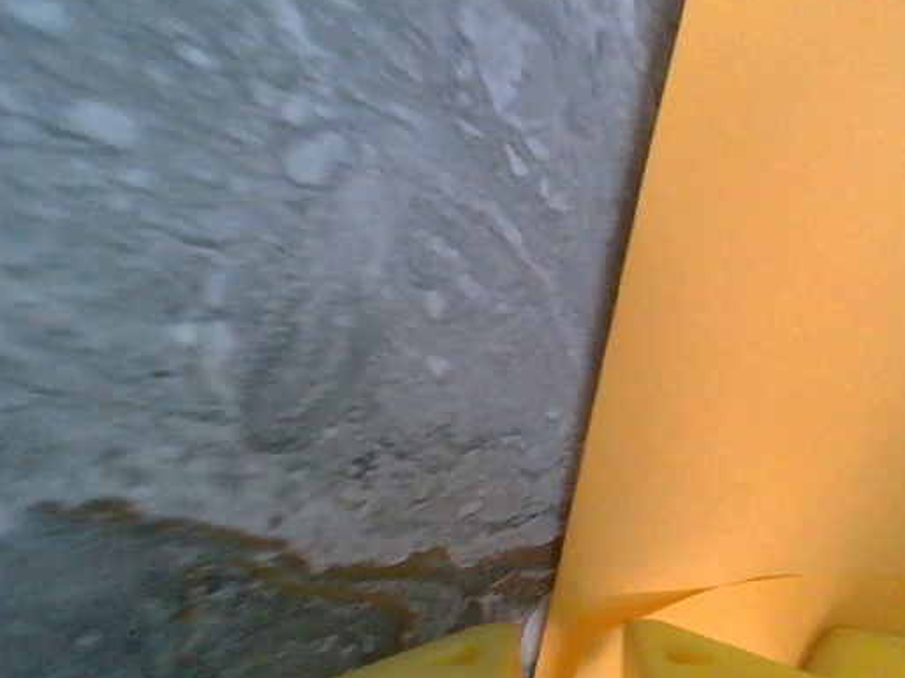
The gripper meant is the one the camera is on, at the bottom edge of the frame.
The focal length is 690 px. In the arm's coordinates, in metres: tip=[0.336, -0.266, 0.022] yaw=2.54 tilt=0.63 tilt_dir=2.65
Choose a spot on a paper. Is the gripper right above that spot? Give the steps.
Paper: pixel (814, 432)
Going straight down, the gripper lands at: (542, 633)
Error right in the picture: about 0.053 m
Error up in the picture: about 0.018 m
Picture right, in the arm's axes = (cos(yaw), sin(yaw)) = (cos(2.54), sin(2.54)) = (-0.824, 0.566)
Picture up, in the arm's axes = (-sin(yaw), cos(yaw)) = (-0.566, -0.824)
Move = error right * picture right + error up * picture up = 0.053 * (-0.824, 0.566) + 0.018 * (-0.566, -0.824) = (-0.054, 0.015) m
New position = tip + move = (0.336, -0.266) + (-0.054, 0.015) = (0.282, -0.251) m
Length of the move = sqrt((-0.054)^2 + 0.015^2) = 0.056 m
Lined up (within 0.02 m)? 0.056 >= 0.02, so no
